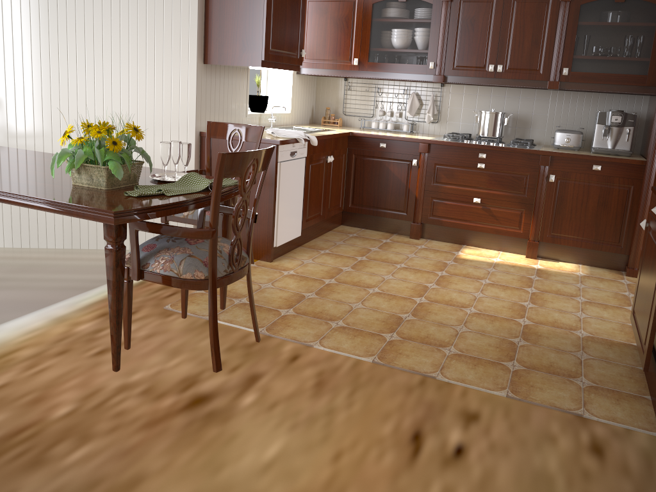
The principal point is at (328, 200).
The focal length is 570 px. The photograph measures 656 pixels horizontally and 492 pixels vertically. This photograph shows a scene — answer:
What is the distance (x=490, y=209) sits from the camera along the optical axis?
435 cm

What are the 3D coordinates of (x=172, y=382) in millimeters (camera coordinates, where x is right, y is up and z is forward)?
(-608, -707, 2207)

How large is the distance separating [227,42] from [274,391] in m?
2.31

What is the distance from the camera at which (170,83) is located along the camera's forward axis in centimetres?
366

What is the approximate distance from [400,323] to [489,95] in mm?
2618

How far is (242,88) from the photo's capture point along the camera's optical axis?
166 inches

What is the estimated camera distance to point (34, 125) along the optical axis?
3.59 metres

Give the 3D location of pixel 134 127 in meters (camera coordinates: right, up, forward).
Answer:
(-0.70, 0.26, 2.05)

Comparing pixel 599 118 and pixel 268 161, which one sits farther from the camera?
pixel 599 118

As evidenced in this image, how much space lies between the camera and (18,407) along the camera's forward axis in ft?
6.49

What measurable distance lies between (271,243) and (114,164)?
1.84 m

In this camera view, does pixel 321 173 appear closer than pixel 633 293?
No

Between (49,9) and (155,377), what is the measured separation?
2462 mm

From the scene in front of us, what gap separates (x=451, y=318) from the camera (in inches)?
118

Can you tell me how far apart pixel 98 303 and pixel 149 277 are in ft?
3.88

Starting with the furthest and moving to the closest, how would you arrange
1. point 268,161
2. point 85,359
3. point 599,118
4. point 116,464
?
point 599,118, point 85,359, point 268,161, point 116,464

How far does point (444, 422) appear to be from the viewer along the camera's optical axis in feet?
6.76

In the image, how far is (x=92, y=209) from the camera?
5.61 ft

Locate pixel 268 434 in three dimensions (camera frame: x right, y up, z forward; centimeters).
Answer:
(-20, -79, 192)

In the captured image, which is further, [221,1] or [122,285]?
[221,1]

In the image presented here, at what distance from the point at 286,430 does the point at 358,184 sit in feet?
9.78

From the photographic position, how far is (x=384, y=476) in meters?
1.75

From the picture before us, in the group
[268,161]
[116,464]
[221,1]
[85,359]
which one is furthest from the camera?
[221,1]
